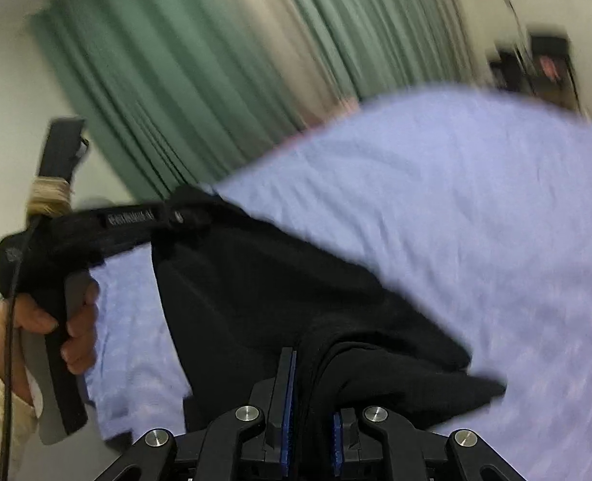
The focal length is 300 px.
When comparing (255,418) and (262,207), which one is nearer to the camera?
(255,418)

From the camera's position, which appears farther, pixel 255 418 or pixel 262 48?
pixel 262 48

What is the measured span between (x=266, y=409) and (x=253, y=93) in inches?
90.89

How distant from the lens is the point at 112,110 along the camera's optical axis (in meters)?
1.743

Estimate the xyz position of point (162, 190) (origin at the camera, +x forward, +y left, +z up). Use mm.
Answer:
(2173, 1057, 417)

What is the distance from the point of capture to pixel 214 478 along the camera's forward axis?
0.046 meters

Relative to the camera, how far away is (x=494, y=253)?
1.603 feet

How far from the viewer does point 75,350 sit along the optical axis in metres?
0.144

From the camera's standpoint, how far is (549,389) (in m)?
0.269

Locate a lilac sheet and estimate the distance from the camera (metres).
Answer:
[522,235], 0.482 metres

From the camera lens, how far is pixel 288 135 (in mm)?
2295

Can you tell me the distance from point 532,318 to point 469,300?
12.2 cm

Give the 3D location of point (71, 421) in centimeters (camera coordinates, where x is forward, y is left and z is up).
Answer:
(12.5, 15.1, -11.1)

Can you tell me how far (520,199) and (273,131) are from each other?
1990mm

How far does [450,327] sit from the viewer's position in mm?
431

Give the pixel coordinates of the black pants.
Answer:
(257,293)

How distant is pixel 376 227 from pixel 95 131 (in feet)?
7.310

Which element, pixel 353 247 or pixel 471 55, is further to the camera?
pixel 471 55

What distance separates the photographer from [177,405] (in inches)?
17.71
